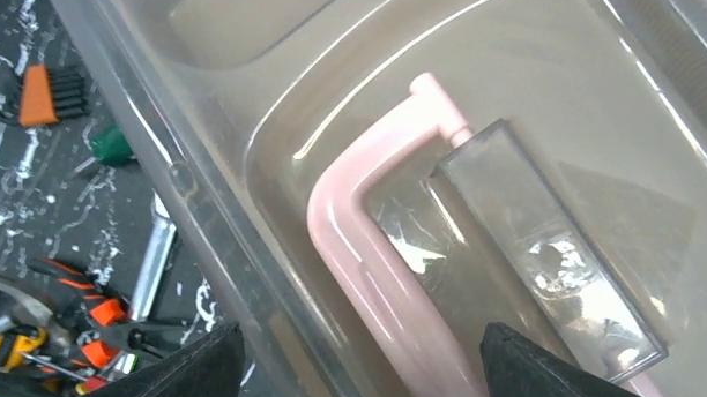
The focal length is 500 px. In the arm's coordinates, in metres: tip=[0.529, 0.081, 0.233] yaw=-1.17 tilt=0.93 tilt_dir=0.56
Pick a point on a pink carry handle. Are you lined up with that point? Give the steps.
Pink carry handle: at (369, 268)
Going straight down, the gripper lands at: (365, 329)
Offset right in the picture ≈ 0.001 m
Offset up in the picture ≈ 0.019 m
Picture right, in the arm's axes = (cos(yaw), sin(yaw)) = (cos(-1.17), sin(-1.17)) = (0.390, -0.921)
Picture up, in the arm's axes = (-sin(yaw), cos(yaw)) = (0.921, 0.390)
Move = offset right × picture right + offset up × picture up = 0.001 × (0.390, -0.921) + 0.019 × (0.921, 0.390) = (0.018, 0.006) m
Target = tip + move = (0.529, 0.081) + (0.018, 0.006) = (0.547, 0.087) m
Distance to move = √(0.018² + 0.006²) = 0.019 m
Lined up (within 0.02 m)? 0.019 < 0.02, so yes
